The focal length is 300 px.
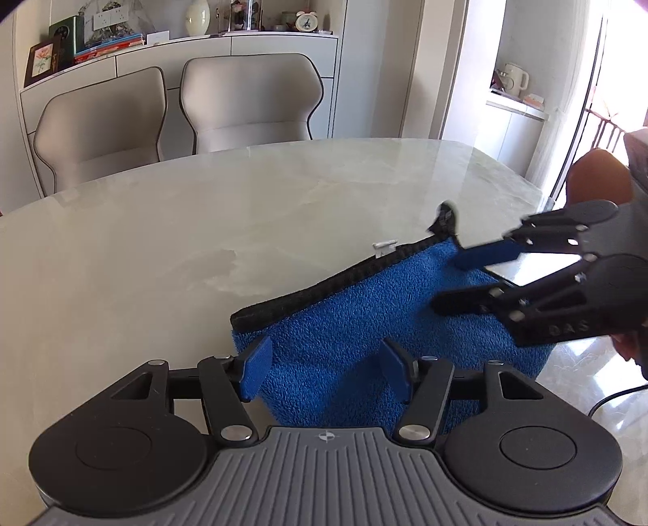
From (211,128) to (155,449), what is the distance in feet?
3.099

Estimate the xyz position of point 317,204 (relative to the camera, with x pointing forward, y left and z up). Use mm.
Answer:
(295, 6, 67)

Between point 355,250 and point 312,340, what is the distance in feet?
0.378

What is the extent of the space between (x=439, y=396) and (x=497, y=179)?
18.73 inches

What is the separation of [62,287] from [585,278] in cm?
35.1

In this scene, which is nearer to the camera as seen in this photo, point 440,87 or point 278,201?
point 278,201

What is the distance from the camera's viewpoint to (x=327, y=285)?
173mm

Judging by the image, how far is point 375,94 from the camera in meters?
1.143

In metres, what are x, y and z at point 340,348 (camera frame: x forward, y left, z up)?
(0.148, -0.009, -0.038)

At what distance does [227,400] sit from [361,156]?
39.6 cm

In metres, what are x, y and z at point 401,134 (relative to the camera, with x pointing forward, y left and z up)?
(1.318, -0.376, 0.659)

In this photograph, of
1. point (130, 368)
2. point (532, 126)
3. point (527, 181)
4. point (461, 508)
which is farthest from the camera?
point (532, 126)

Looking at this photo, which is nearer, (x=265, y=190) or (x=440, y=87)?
(x=265, y=190)

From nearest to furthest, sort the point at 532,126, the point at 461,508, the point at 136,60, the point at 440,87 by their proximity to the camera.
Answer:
the point at 461,508, the point at 136,60, the point at 440,87, the point at 532,126

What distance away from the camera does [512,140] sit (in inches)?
60.07

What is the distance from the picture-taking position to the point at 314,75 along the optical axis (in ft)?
2.721

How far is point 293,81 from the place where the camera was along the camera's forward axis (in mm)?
820

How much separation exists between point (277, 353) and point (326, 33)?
1.230m

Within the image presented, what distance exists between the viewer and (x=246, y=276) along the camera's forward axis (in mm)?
212

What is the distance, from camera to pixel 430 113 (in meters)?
1.121

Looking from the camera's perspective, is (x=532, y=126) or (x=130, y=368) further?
(x=532, y=126)

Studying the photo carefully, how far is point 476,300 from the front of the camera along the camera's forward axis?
16.2 centimetres

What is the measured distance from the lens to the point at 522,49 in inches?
54.33
